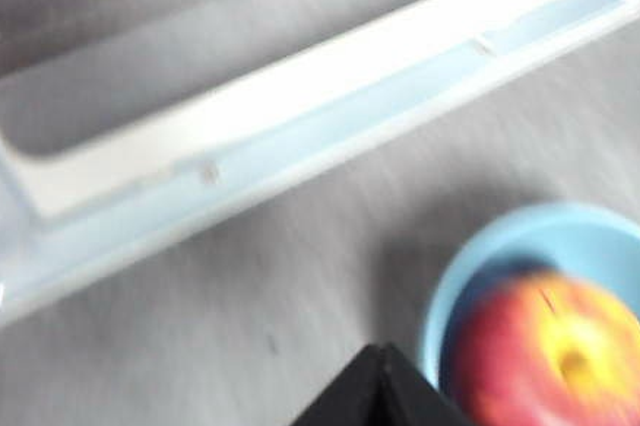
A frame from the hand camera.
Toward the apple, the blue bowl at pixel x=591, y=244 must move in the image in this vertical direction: down.
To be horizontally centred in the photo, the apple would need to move left.
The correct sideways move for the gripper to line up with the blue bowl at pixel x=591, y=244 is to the right.
